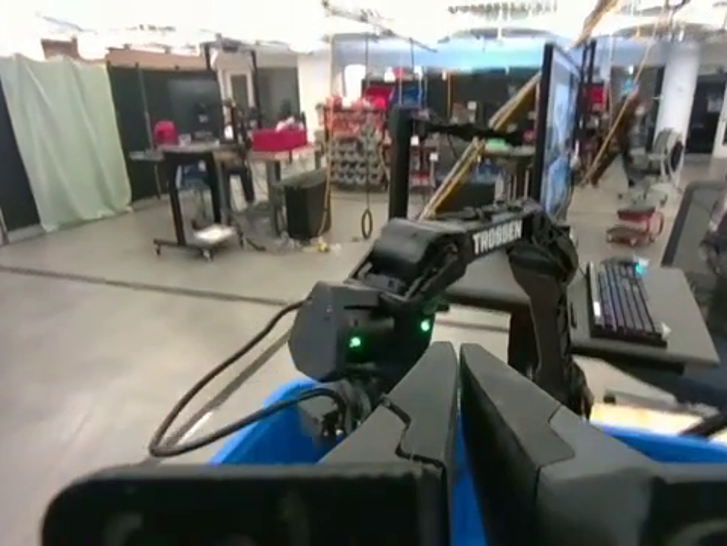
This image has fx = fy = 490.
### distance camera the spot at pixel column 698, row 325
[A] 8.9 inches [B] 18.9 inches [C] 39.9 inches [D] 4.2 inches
C

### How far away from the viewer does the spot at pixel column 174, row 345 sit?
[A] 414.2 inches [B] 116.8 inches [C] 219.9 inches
B

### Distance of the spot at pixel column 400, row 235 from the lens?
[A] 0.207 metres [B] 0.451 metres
B

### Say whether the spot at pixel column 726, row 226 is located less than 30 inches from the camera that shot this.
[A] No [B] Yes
A

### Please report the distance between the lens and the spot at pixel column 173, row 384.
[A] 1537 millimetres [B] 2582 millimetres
B

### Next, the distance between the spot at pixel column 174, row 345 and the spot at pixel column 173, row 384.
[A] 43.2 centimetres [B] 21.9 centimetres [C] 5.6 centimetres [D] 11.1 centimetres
A

